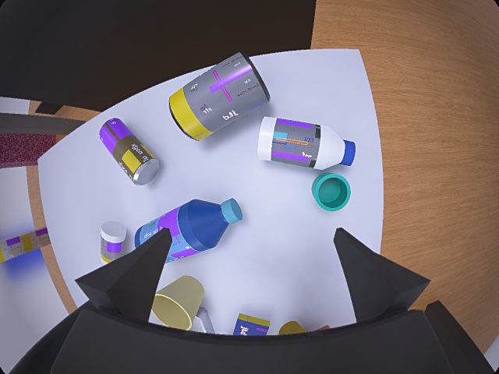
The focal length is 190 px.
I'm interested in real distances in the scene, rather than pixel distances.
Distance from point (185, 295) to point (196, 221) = 13 centimetres
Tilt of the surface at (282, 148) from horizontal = 25°
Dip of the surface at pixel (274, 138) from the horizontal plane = 3°
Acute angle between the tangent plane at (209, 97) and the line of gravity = 71°
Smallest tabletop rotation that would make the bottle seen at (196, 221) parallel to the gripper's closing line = 26°
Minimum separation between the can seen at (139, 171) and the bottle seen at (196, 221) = 6 centimetres
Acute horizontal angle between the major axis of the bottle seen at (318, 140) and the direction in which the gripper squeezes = 9°
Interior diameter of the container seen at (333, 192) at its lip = 4 centimetres
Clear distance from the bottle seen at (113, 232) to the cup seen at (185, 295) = 12 centimetres
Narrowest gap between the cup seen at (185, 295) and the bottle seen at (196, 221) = 4 centimetres
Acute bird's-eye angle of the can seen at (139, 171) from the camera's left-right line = 39°
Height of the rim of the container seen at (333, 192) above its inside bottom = 3 centimetres
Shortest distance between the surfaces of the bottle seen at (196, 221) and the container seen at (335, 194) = 9 centimetres
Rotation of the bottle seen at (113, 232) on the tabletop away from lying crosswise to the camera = 67°
